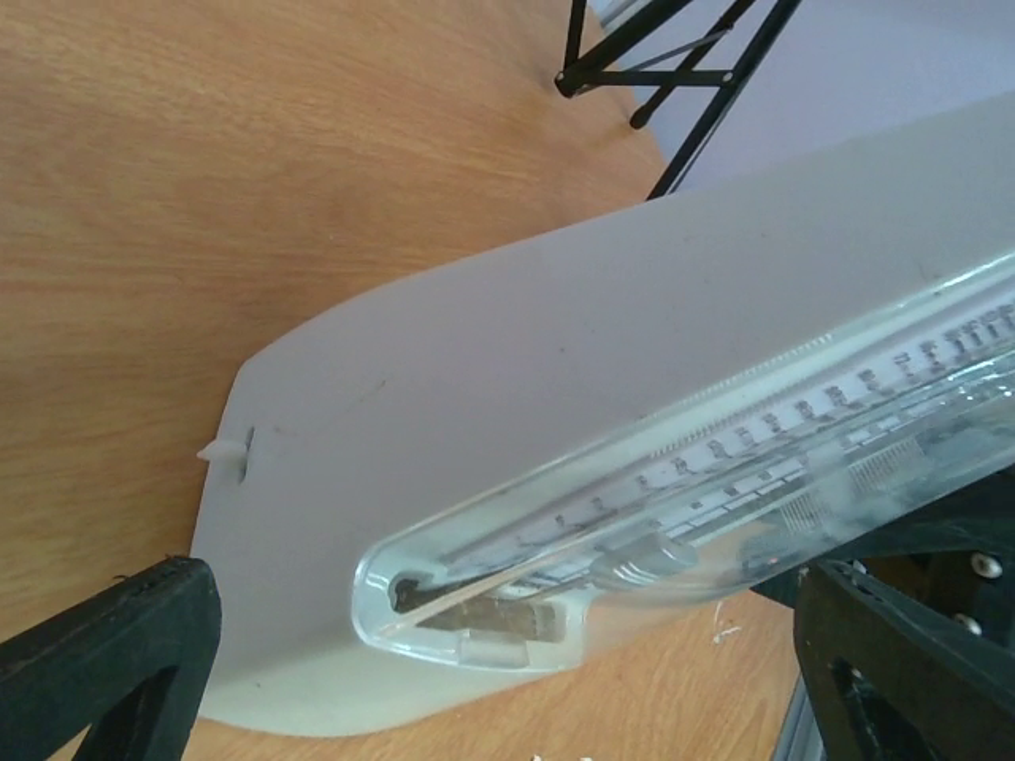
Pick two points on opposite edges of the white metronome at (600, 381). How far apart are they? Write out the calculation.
Physical size ≈ 9.3 cm
Edge pixels: (553, 234), (676, 614)
Size in pixels = √((676 - 553)² + (614 - 234)²) = 399 px
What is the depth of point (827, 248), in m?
0.094
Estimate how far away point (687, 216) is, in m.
0.112
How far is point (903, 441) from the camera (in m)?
0.104
